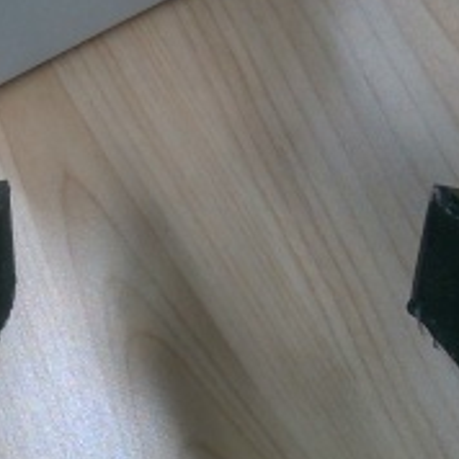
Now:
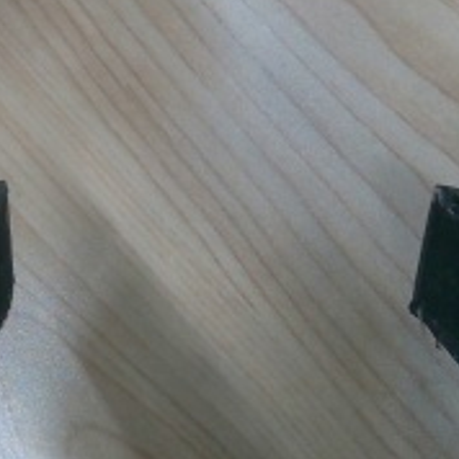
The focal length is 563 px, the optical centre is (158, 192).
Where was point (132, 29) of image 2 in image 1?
[293, 90]
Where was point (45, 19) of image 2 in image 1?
[212, 60]
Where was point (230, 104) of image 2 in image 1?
[371, 187]
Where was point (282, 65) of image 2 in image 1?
[427, 160]
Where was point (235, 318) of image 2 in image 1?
[338, 385]
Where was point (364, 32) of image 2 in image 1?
out of view
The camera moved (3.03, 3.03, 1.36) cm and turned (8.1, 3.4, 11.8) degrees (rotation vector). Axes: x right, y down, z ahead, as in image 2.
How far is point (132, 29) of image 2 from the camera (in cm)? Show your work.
Same point in image 1: (293, 90)
Lens distortion: small
Without the rotation = (293, 90) rotated by (-8.1, -3.4, -11.8) degrees = (241, 150)
Shift in y = 150 − 29 = 121 px
Pixels from centre = 150 − 192 = -42 px
Depth = (focal length × move down − pixels from centre × move ahead) ÷ shift = (563 × 3.03 − (-42) × 1.36) ÷ 121 = (1705.89 − (-57.12)) ÷ 121 = 1763.01 ÷ 121 = 14.6 cm
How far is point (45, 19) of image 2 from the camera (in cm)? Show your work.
Same point in image 1: (212, 60)
Lens distortion: small
Without the rotation = (212, 60) rotated by (-8.1, -3.4, -11.8) degrees = (158, 137)
Shift in y = 137 − 19 = 118 px
Pixels from centre = 137 − 192 = -55 px
Depth = (focal length × move down − pixels from centre × move ahead) ÷ shift = (563 × 3.03 − (-55) × 1.36) ÷ 118 = (1705.89 − (-74.8)) ÷ 118 = 1780.69 ÷ 118 = 15.1 cm
